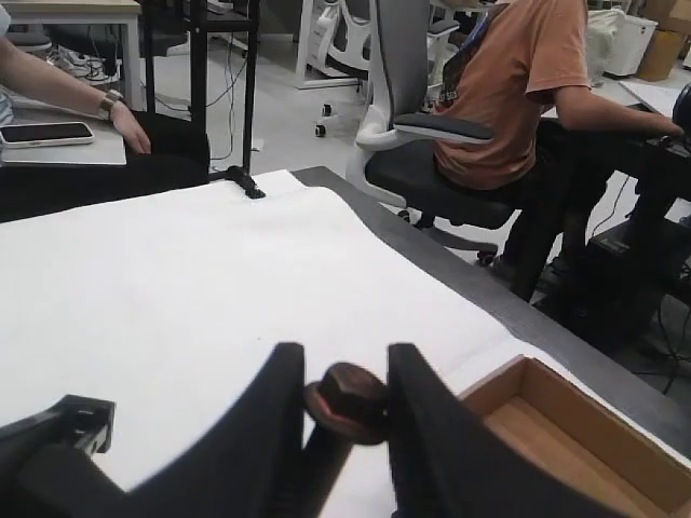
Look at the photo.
The distance from the camera to point (446, 177) minus the distance to point (658, 176) comes out to 15.6 inches.
The picture puts point (137, 340) at a depth of 17.6 inches.
The distance from the camera to point (414, 319) comes out to 20.7 inches.
